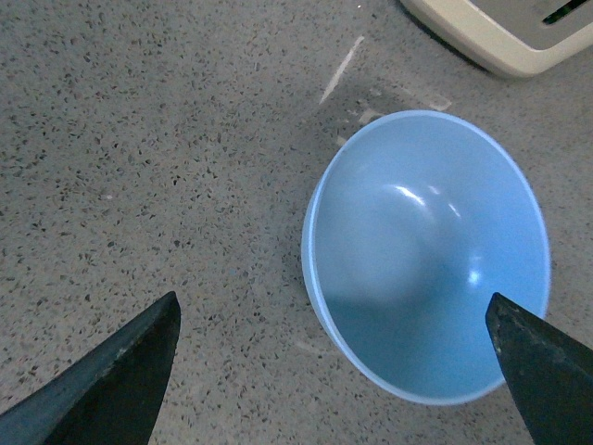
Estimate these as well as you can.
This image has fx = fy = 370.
- approach-axis distance from the fingertips to the blue bowl at pixel column 424, row 222: 12.0 centimeters
- the blue bowl at pixel column 424, row 222 L/R of the gripper: right
